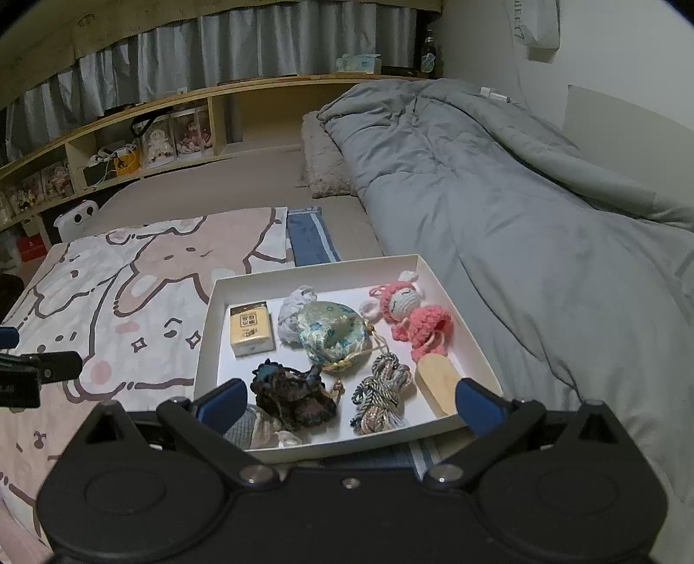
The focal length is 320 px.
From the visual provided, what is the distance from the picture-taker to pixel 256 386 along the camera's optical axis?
0.313 meters

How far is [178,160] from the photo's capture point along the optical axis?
1113 millimetres

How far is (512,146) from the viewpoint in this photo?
0.636 metres

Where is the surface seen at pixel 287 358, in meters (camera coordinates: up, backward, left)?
(-0.073, -0.405, 0.085)

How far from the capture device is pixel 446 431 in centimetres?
31.7

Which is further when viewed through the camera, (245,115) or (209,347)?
(245,115)

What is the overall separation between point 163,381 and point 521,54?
1.320 meters

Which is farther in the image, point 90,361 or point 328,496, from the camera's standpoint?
point 90,361

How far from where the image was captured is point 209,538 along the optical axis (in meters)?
0.037

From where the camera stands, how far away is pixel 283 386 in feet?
0.959

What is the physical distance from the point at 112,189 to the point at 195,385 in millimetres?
1293

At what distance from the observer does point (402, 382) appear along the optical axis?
0.343m

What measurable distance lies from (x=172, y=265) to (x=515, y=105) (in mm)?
1014

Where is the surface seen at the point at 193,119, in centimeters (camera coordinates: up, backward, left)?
(74.5, -105.0, 65.9)

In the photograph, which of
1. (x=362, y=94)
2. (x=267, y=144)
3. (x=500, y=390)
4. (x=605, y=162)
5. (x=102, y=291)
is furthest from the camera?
(x=267, y=144)

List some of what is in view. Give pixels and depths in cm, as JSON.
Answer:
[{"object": "grey duvet", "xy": [521, 208], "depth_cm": 44.4}]

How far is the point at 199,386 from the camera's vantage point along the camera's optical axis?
32.8 centimetres

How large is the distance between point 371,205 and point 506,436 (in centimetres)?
67.2
